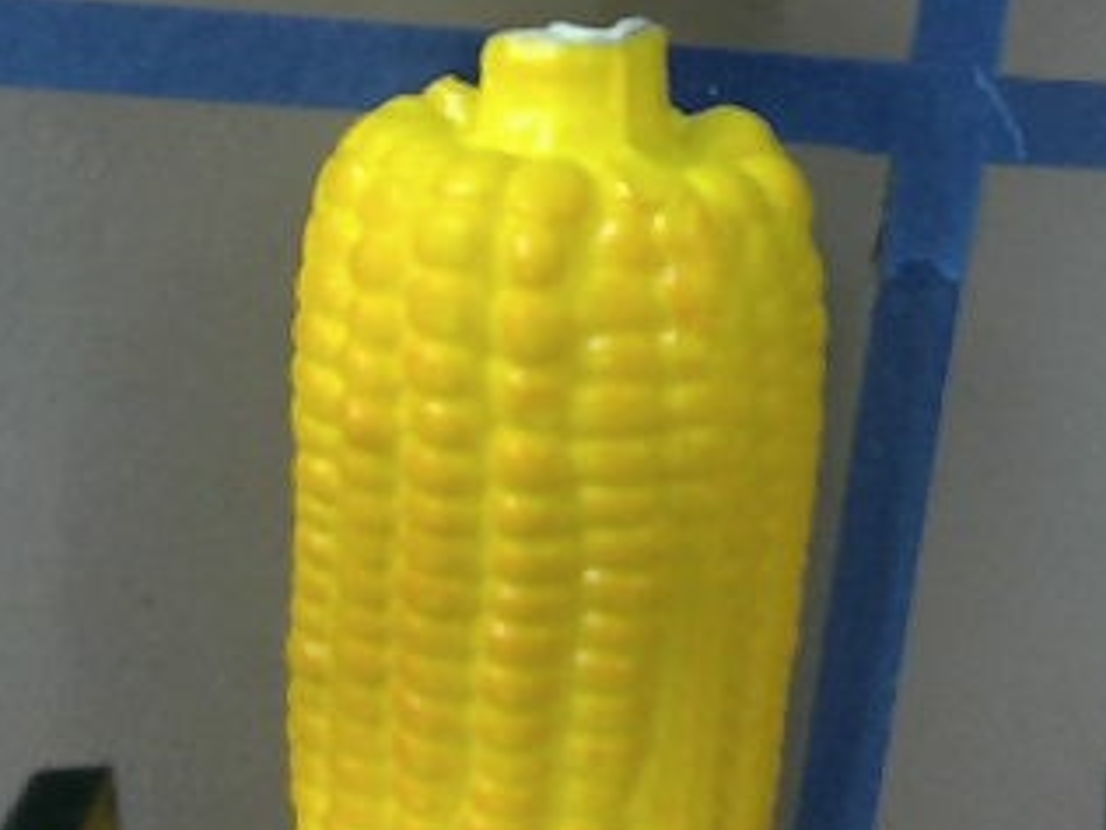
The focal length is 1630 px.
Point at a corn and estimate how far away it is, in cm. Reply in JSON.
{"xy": [558, 372], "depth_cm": 13.5}
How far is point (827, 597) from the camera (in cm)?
19.0
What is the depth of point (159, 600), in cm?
18.5
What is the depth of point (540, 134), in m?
0.140
